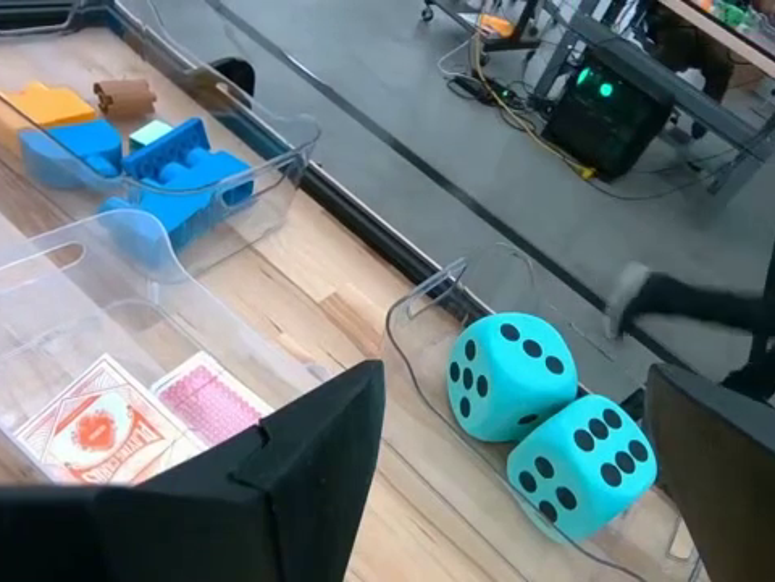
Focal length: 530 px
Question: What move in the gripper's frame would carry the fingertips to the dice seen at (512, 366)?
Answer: right by 2.3 cm, down by 13.5 cm, forward by 25.5 cm

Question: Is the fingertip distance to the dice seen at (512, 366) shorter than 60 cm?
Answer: yep

